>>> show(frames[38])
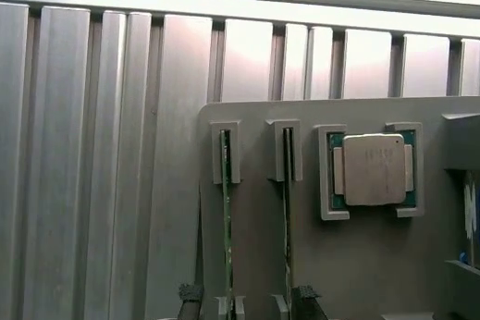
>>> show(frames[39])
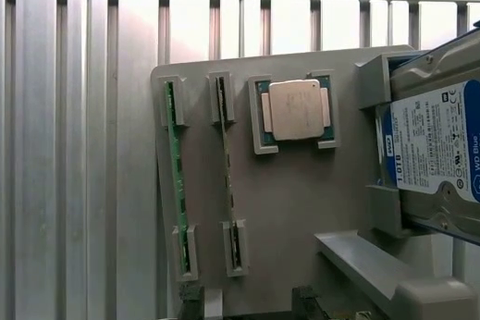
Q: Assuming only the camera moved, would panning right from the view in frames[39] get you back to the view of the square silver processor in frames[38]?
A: No
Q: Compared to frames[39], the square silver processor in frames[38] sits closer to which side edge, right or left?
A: Right
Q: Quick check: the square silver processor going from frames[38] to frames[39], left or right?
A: Left
